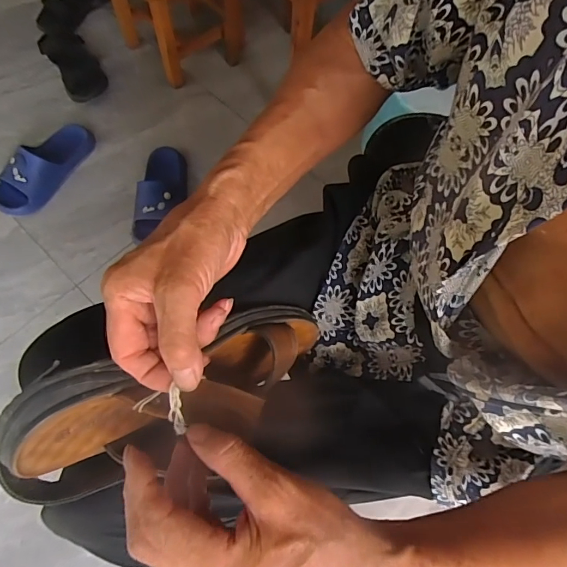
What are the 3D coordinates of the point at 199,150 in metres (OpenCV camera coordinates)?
(-0.222, -0.349, 1.093)

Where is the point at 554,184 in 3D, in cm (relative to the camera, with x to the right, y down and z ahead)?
(13.5, -4.9, 20.6)

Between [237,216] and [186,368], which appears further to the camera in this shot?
[237,216]

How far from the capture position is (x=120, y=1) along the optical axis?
1117 mm

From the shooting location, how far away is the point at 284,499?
23.5 cm

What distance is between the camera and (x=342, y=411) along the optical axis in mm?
371

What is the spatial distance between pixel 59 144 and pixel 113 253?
304mm

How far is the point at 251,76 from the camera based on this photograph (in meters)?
1.23

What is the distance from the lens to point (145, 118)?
1.13m

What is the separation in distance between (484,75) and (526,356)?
0.20 meters

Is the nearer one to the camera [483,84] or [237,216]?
[483,84]

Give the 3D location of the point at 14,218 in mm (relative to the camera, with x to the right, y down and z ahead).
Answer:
(-638, -152, 979)

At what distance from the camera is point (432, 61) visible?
12.40 inches

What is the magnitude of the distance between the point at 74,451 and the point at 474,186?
341 mm

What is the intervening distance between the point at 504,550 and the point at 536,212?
0.682 ft

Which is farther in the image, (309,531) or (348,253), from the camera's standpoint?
(348,253)

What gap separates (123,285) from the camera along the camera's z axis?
27.0cm

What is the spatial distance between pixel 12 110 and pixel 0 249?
431 millimetres

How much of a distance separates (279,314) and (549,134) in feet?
0.83

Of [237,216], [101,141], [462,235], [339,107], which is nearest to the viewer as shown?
[462,235]

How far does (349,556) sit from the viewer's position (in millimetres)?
233

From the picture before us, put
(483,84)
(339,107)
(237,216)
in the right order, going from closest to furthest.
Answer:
(483,84), (237,216), (339,107)

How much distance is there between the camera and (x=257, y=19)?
1.23m
